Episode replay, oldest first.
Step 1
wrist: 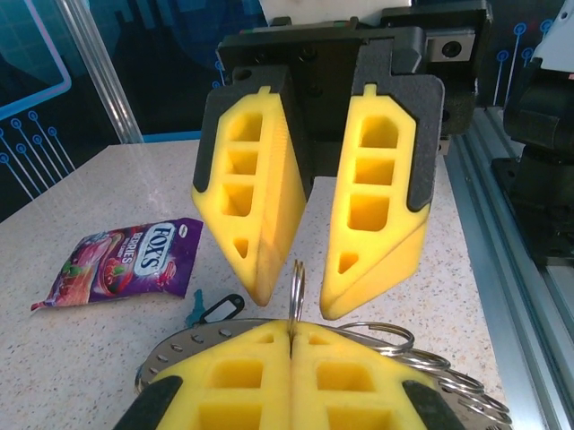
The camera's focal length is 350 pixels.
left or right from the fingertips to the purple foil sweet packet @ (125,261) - Left.
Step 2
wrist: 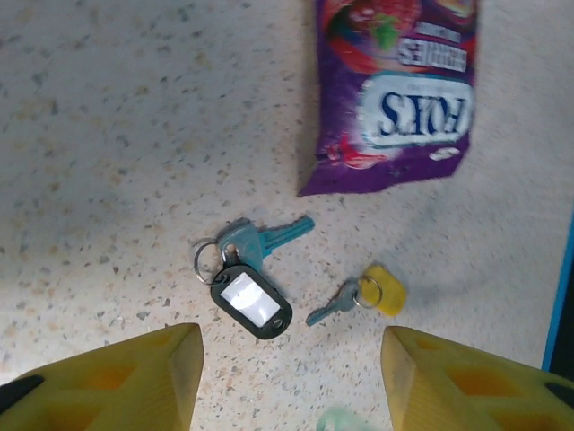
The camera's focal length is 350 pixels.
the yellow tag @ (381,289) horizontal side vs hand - Right.
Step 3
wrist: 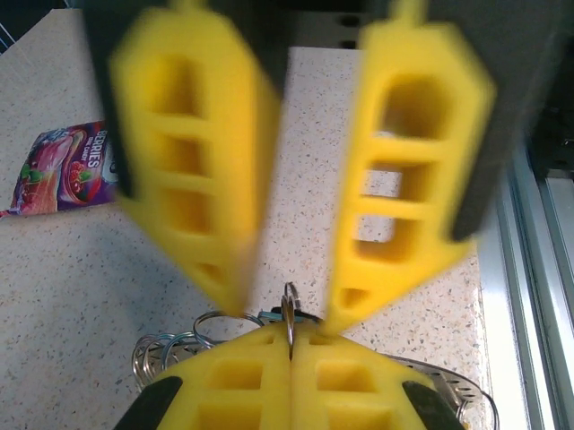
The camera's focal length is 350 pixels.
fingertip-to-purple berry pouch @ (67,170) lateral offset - Left: 8.8 inches.
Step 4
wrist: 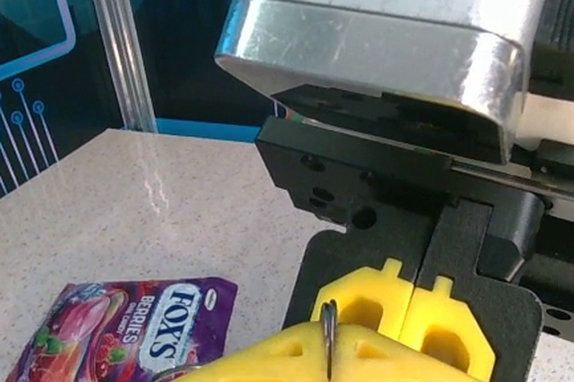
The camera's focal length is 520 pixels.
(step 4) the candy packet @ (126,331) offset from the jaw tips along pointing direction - 9.2 inches.
